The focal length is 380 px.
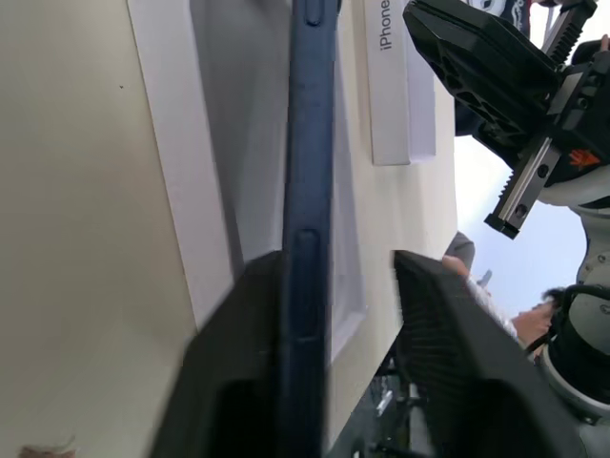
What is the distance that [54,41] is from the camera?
0.088 m

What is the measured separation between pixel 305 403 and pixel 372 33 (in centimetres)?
26.9

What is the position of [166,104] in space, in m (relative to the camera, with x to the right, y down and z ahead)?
(-0.040, -0.036, 0.106)

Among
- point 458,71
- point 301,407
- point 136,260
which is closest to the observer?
point 301,407

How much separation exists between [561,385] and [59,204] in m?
0.308

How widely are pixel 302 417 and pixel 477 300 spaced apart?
39 millimetres

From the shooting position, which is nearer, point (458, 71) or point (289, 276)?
point (289, 276)

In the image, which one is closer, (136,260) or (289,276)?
(289,276)

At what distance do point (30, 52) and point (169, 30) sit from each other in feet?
0.108

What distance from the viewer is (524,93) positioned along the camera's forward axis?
15.1 centimetres

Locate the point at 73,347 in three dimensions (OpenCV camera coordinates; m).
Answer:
(-0.058, 0.030, 0.092)

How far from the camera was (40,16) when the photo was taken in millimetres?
85

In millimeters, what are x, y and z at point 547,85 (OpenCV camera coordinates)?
(98, -59, 151)

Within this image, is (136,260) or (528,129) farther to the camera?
(528,129)

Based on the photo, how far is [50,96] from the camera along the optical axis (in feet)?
0.286

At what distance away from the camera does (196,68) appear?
99 mm

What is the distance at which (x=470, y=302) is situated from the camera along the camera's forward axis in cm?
7.0

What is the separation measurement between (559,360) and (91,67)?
30.7 centimetres

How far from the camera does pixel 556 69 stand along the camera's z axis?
152mm

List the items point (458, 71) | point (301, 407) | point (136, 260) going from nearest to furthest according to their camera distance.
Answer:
point (301, 407), point (136, 260), point (458, 71)

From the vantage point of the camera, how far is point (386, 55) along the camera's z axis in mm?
268

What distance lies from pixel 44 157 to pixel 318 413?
0.082 metres

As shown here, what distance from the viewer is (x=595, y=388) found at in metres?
0.244
